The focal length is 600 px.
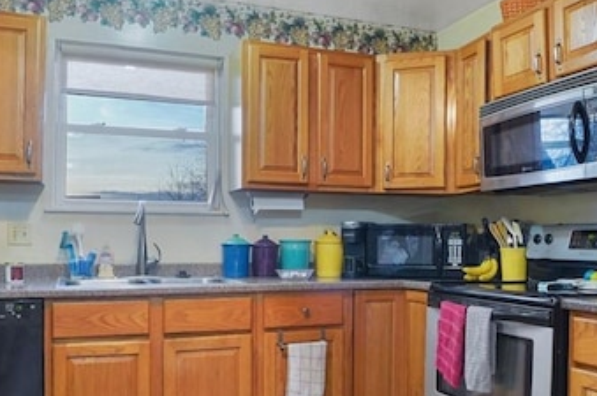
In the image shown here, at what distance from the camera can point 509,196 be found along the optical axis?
130 inches

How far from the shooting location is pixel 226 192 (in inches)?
134

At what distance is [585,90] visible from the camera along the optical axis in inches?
92.3

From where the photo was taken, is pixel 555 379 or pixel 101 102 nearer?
pixel 555 379

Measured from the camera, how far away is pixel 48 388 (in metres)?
2.44

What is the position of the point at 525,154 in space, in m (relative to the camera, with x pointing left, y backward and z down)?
(-1.00, -2.67, -0.19)

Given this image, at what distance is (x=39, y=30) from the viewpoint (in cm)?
280

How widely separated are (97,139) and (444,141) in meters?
1.87

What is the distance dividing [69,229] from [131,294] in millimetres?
738

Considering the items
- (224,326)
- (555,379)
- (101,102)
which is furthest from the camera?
(101,102)

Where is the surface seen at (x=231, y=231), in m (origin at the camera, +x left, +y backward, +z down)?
(0.38, -3.40, 0.20)

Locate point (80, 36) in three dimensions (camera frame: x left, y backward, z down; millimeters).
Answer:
(1136, -3203, -832)

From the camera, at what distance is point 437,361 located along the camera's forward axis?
2523mm

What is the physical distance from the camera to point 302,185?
10.7ft

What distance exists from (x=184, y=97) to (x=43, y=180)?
928 millimetres

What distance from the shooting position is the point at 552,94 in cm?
252

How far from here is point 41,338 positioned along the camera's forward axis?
244 centimetres

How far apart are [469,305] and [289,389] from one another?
945 millimetres

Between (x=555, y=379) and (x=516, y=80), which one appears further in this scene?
(x=516, y=80)

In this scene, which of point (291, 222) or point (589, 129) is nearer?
point (589, 129)

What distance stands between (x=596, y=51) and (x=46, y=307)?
2.41 metres

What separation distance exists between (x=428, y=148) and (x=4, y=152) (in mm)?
2118

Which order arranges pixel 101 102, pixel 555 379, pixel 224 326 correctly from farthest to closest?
pixel 101 102 → pixel 224 326 → pixel 555 379
